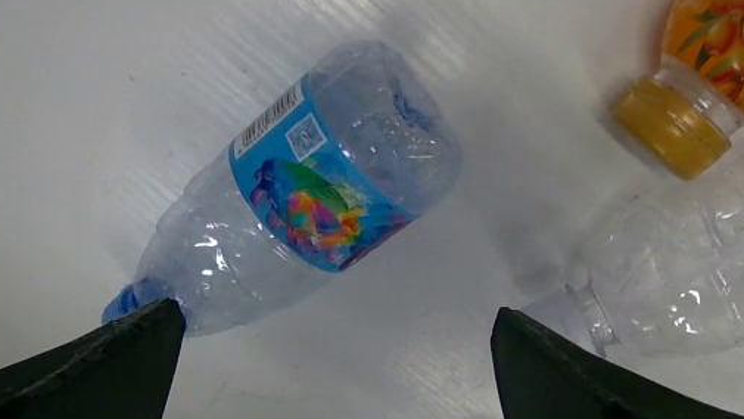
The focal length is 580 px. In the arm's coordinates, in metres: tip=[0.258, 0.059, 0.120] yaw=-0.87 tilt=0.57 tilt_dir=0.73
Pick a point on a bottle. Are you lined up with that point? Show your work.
Bottle: pixel (352, 152)
Going straight down, the gripper lands at: (342, 257)
Gap right in the image: about 0.003 m
Gap up in the image: about 0.035 m
Image right, in the arm's axes = (cos(yaw), sin(yaw)) = (cos(-0.87), sin(-0.87)) = (0.645, -0.764)
Image up, in the arm's axes = (-sin(yaw), cos(yaw)) = (0.764, 0.645)
Move = gap right * image right + gap up * image up = 0.003 * (0.645, -0.764) + 0.035 * (0.764, 0.645) = (0.029, 0.020) m
Target = tip + move = (0.258, 0.059) + (0.029, 0.020) = (0.287, 0.079) m
Length of the move = sqrt(0.029^2 + 0.020^2) = 0.035 m
Lined up (within 0.02 m)? 0.035 >= 0.02, so no
